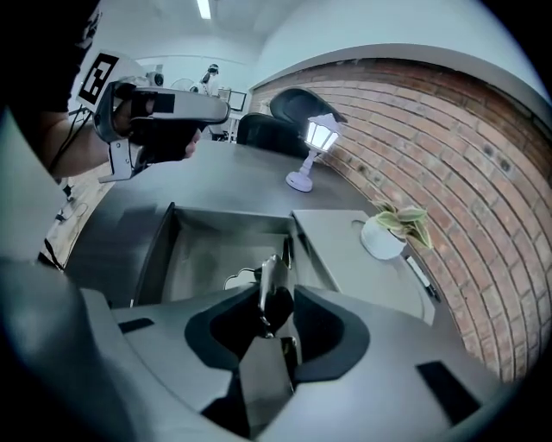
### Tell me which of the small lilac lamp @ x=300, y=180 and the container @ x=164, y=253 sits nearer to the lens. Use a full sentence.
For the small lilac lamp @ x=300, y=180 versus the container @ x=164, y=253, closer to the camera is the container.

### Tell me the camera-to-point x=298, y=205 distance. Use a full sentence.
The depth of point x=298, y=205 is 10.9 inches.

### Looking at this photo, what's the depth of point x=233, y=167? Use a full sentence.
Point x=233, y=167 sits 12.0 inches from the camera.

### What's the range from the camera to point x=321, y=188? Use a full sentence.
Point x=321, y=188 has a depth from the camera of 15.2 inches.

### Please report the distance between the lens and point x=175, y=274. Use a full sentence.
Seen from the camera, point x=175, y=274 lies at a depth of 4.4 inches.

